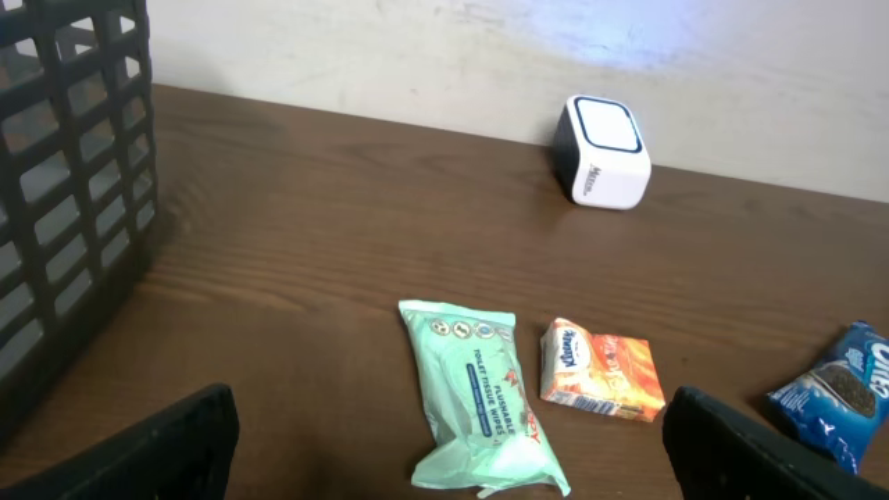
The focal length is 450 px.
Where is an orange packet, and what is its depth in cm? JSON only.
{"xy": [600, 375], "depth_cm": 28.7}
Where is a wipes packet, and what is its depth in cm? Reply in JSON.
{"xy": [492, 453], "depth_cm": 23.2}
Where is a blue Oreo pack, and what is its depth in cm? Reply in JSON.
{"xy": [831, 402], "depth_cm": 30.5}
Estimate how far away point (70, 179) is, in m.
0.20
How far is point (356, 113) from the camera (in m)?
0.60
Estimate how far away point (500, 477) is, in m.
0.23
